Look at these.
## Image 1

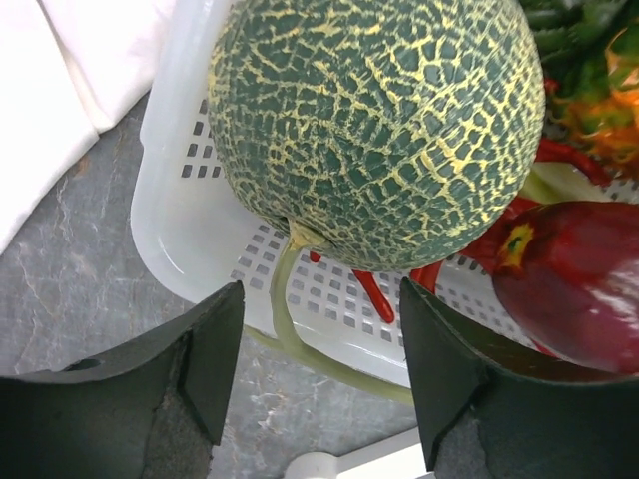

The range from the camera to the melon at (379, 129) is 9.8 cm.
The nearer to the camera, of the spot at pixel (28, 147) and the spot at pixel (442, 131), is the spot at pixel (442, 131).
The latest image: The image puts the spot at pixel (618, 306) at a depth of 14.5 cm.
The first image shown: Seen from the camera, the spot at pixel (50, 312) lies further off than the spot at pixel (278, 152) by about 19.5 cm.
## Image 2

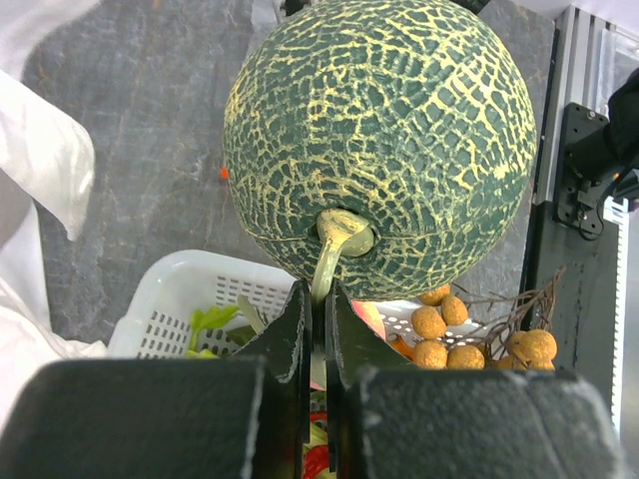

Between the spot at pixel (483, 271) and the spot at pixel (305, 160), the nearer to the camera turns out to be the spot at pixel (305, 160).
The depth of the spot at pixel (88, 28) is 44.9 cm.
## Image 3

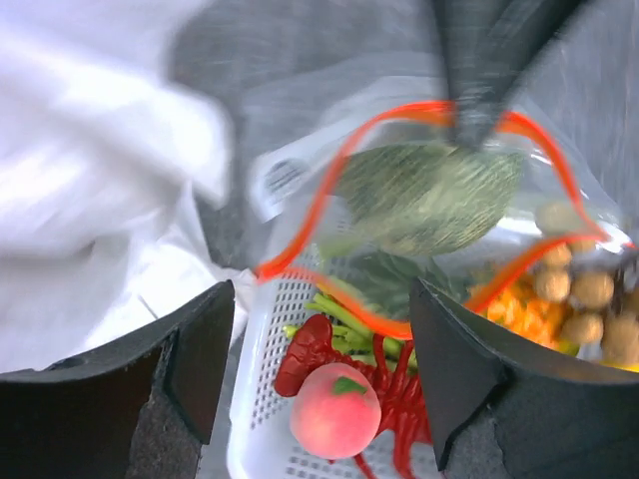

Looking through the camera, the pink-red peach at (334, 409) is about 29.5 cm away.
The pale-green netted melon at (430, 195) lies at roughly 18.2 cm from the camera.
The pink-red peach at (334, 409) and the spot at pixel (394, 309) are 10.4 cm apart.
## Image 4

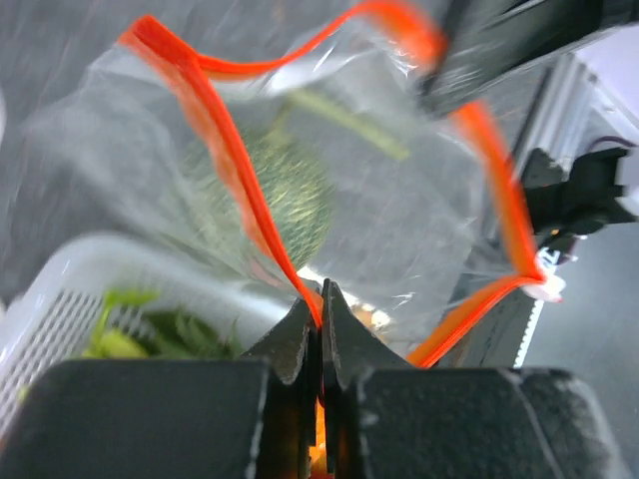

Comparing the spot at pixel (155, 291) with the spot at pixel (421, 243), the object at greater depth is the spot at pixel (421, 243).
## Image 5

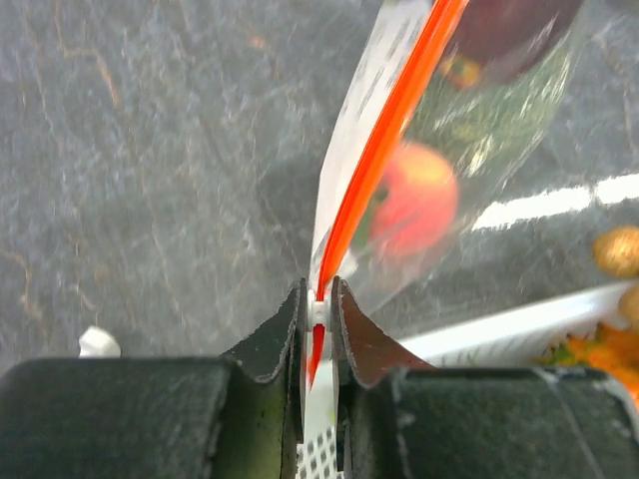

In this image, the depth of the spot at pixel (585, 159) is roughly 31.1 cm.
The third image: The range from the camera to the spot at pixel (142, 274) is 38.7 cm.
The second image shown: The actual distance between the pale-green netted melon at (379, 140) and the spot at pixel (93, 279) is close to 36.1 cm.
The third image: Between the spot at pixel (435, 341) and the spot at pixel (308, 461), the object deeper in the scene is the spot at pixel (308, 461).
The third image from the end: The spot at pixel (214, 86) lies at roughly 45.4 cm from the camera.
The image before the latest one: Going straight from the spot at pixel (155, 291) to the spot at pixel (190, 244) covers 6.9 cm.
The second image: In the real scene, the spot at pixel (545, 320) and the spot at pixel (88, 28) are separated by 56.5 cm, point to point.
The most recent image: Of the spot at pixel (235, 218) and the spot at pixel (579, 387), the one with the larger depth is the spot at pixel (235, 218).
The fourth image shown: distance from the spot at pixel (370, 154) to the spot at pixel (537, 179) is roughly 27.4 cm
